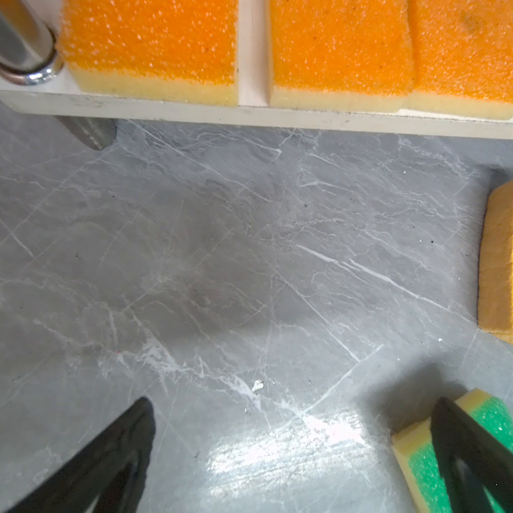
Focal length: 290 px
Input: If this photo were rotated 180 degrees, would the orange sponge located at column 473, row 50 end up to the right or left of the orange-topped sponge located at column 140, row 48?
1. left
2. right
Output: 1
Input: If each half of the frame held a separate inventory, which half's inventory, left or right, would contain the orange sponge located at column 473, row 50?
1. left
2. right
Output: 2
